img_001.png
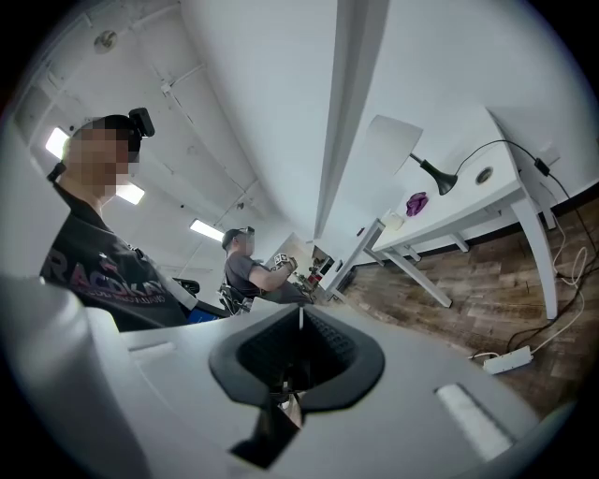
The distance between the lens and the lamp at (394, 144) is 1.2ft.
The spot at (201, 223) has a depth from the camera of 6.7ft.
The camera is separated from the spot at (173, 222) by 6.9ft.
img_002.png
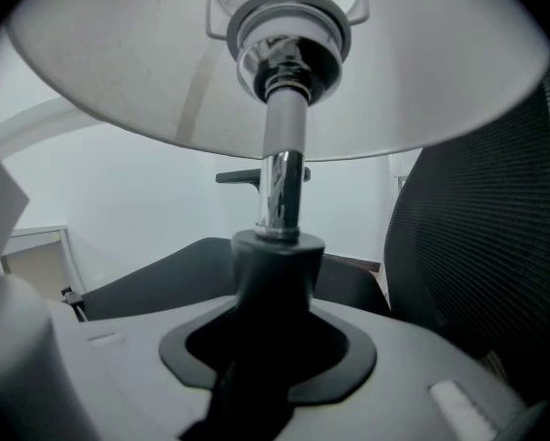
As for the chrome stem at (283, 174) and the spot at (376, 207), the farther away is the spot at (376, 207).
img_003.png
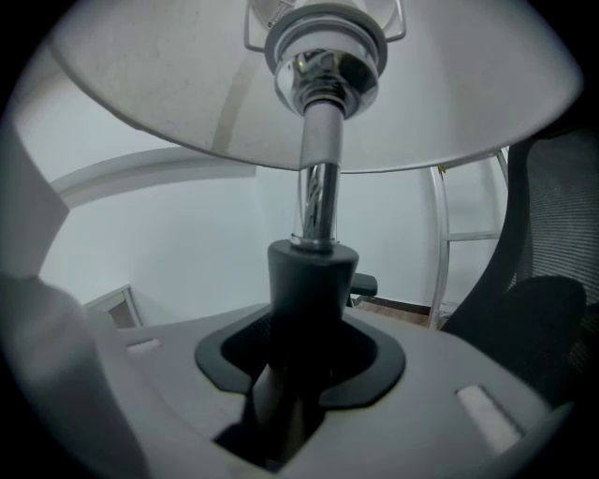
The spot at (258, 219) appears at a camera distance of 3.1ft.
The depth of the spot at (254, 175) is 3.1ft.
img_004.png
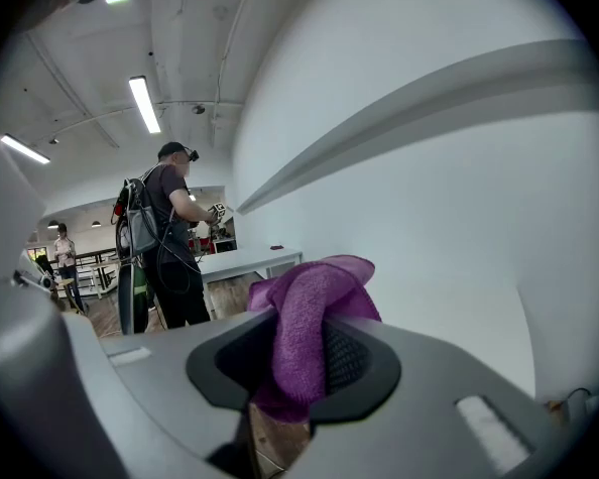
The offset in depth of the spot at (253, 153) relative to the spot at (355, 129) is 3.5ft.
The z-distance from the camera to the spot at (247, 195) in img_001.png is 9.7ft.
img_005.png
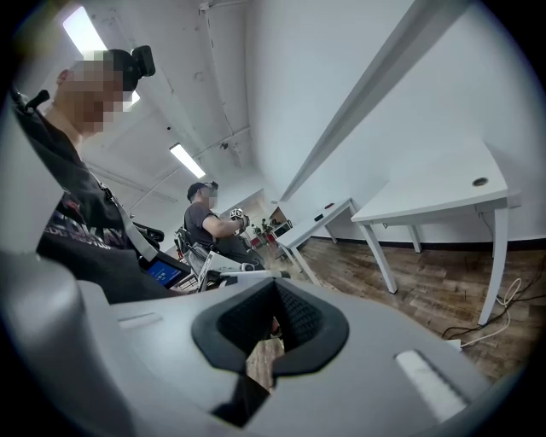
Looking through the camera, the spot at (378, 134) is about 2.4ft away.
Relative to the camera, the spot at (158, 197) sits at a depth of 9.4ft.
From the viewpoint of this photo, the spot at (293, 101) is 3.6ft away.
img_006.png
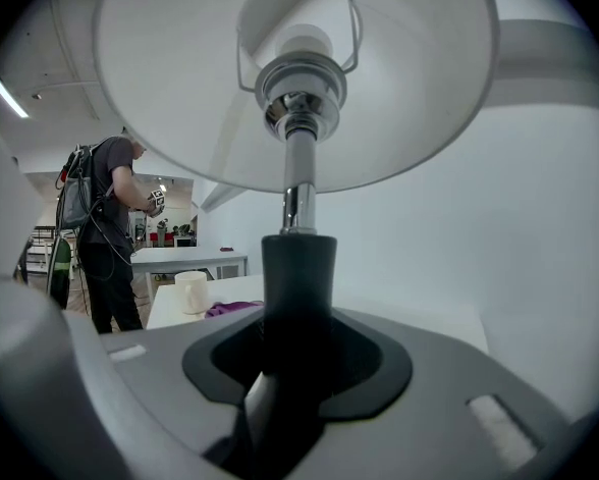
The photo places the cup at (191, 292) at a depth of 1.0ft.
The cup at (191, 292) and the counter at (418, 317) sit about 1.8ft from each other.
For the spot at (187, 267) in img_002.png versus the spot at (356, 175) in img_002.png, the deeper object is the spot at (356, 175) in img_002.png.
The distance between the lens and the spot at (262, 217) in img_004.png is 7.1ft.
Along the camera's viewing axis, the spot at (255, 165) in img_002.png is 3.5ft out.
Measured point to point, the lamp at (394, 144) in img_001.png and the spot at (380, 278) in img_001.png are 7.1ft apart.
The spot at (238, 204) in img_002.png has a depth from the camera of 3.3ft.
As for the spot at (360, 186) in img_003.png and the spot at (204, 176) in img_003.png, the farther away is the spot at (360, 186) in img_003.png.
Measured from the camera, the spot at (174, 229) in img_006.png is 12.7ft away.
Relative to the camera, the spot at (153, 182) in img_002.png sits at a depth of 2.2ft.
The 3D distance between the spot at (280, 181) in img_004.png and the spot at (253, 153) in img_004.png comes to 2.1ft.
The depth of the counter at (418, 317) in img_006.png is 1.0ft.
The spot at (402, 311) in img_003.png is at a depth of 2.9ft.
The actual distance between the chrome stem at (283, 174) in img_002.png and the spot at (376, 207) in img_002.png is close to 3.3ft.
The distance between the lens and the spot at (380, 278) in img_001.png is 6.7ft.
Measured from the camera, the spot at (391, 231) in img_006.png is 1.3ft away.
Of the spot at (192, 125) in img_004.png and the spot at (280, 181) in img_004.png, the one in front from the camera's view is the spot at (280, 181) in img_004.png.
